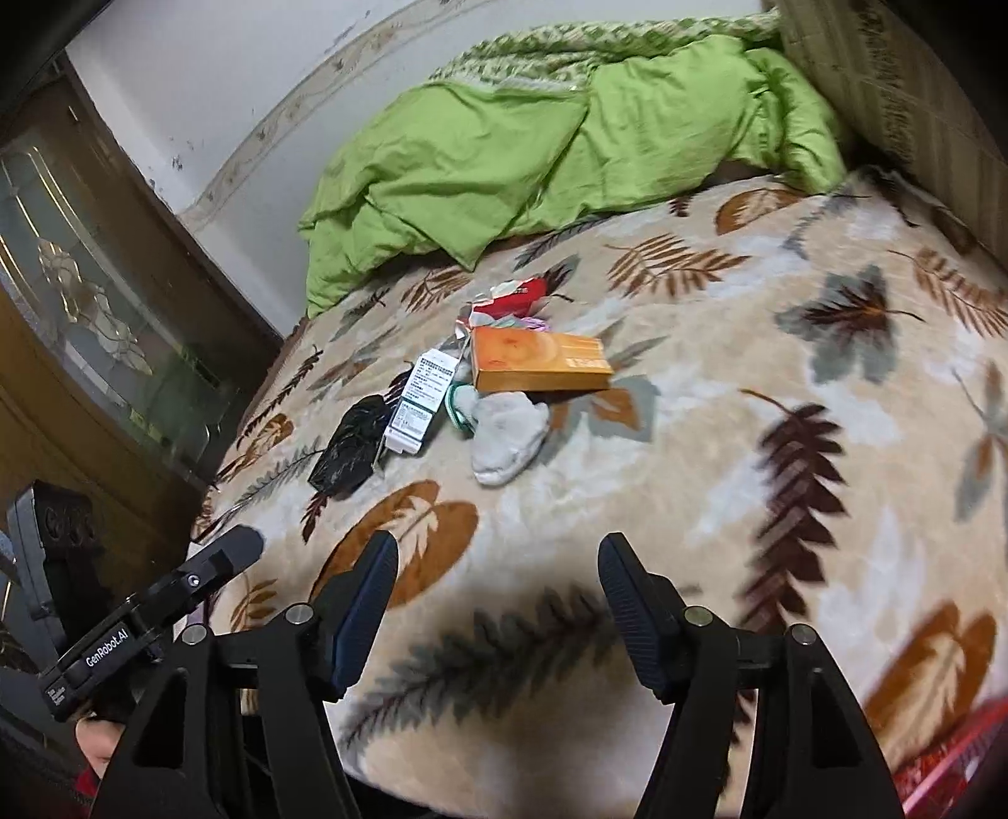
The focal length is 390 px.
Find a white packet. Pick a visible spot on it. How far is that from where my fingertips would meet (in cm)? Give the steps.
Where the fingertips would meet: pixel (500, 540), depth: about 12.9 cm
White packet: pixel (423, 397), depth: about 32.1 cm
Forward = object depth - fingertip depth = 32.1 - 12.9 = 19.2 cm
Right of the fingertips: about -6.3 cm
Down from the fingertips: about -6.7 cm
Total distance = sqrt(forward^2 + right^2 + down^2) = sqrt(19.2^2 + (-6.3)^2 + (-6.7)^2) = 21.3 cm
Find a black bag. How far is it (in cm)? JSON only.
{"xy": [350, 445], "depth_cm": 34.1}
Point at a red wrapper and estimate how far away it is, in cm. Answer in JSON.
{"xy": [517, 297], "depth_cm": 33.7}
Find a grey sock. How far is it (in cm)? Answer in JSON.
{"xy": [508, 441], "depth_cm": 25.6}
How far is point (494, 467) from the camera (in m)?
0.262
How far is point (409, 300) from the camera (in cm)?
56.4
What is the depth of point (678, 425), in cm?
23.6
